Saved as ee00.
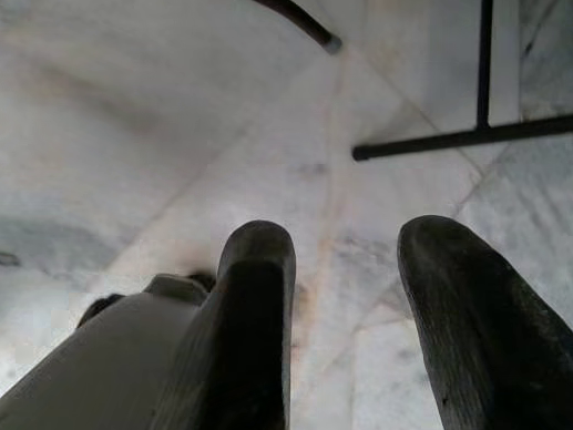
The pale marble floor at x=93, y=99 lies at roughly 594 millimeters from the camera.
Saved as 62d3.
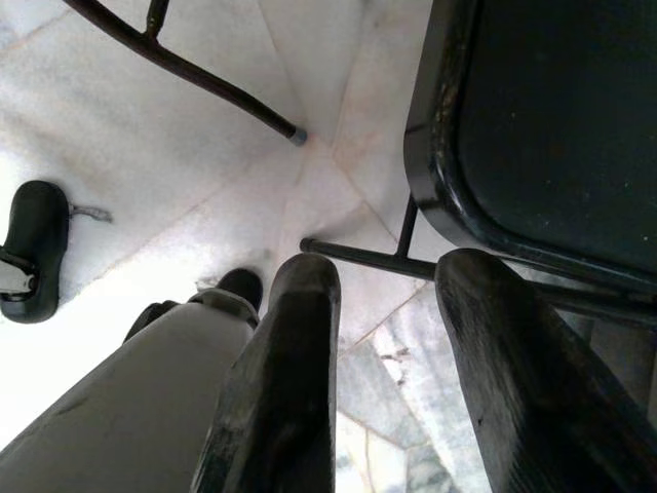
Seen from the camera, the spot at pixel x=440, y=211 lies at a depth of 251 millimeters.
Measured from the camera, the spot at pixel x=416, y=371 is 661 millimeters away.
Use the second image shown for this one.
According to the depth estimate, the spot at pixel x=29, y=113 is 555 millimeters from the camera.
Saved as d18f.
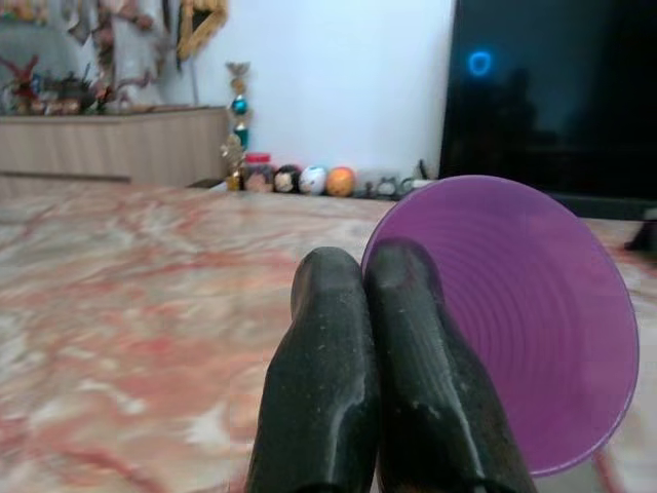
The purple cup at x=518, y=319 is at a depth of 127 millimeters.
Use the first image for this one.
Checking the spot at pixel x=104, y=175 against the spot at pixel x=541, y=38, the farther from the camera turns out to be the spot at pixel x=541, y=38.
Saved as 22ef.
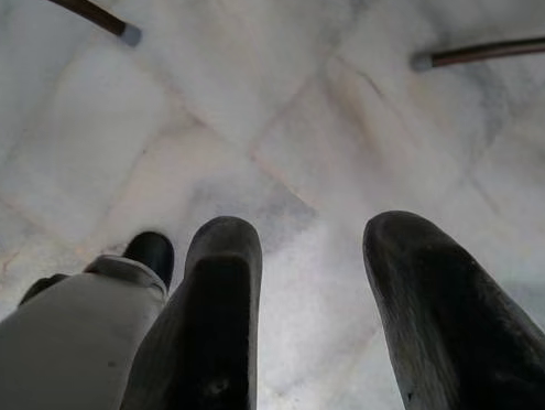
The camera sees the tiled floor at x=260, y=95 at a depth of 634 millimeters.
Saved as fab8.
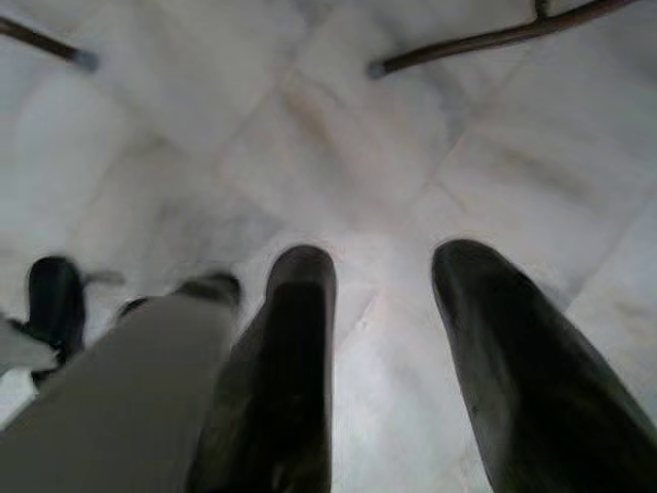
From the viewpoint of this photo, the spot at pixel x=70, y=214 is 583 millimeters away.
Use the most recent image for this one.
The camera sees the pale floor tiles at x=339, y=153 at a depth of 627 millimeters.
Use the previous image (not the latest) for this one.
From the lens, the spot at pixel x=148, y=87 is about 606 millimeters away.
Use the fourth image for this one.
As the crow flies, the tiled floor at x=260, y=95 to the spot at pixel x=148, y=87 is 156 millimeters.
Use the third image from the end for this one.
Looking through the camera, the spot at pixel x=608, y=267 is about 104 millimeters away.
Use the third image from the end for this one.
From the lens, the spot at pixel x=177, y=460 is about 279 millimeters away.
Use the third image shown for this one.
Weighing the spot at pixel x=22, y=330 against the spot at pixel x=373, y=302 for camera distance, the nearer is the spot at pixel x=373, y=302.
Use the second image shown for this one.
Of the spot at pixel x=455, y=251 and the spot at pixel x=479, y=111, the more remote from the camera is the spot at pixel x=479, y=111.
